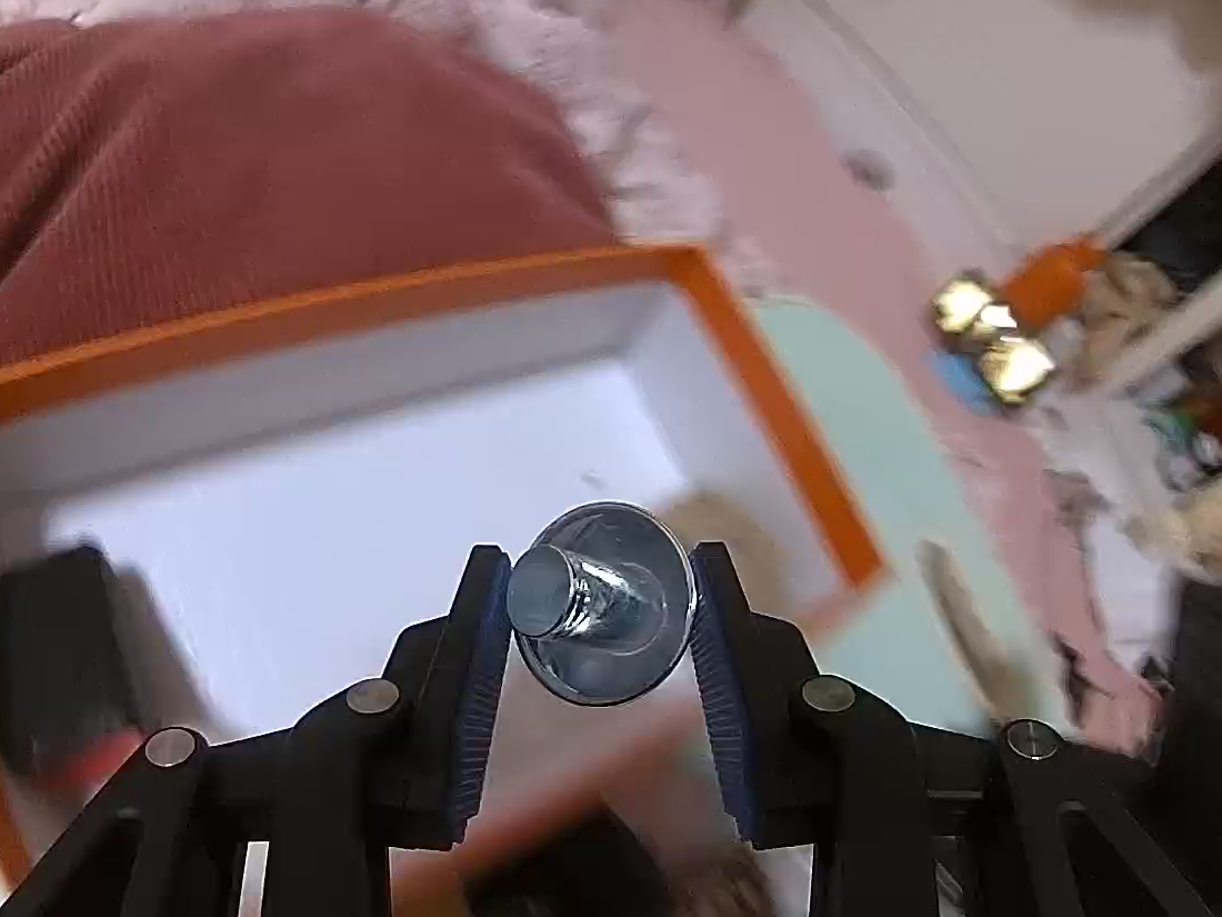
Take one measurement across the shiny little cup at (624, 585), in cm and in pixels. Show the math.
True size ≈ 3.3 cm
Endpoints: (531, 671), (675, 539)
Size in the image = √((675 − 531)² + (671 − 539)²) = 195 px
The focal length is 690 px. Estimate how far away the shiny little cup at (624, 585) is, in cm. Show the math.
Distance = focal length × true size / size in the image = 690 × 3.3 / 195 = 11.7 cm
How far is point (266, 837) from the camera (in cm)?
6.1
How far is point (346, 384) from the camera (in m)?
0.185
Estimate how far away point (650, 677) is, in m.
0.105
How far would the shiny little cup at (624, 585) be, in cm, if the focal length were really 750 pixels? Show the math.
Distance = focal length × true size / size in the image = 750 × 3.3 / 195 = 12.7 cm
